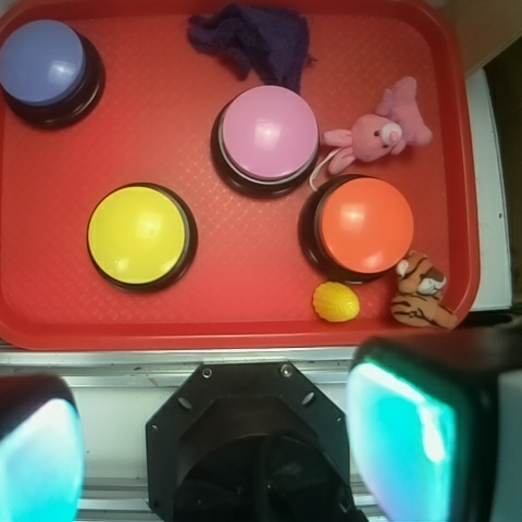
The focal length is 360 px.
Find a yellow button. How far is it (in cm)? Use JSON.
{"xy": [137, 233], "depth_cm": 25.5}
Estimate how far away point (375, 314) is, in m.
0.29
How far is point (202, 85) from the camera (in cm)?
29.3
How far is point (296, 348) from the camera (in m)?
0.27
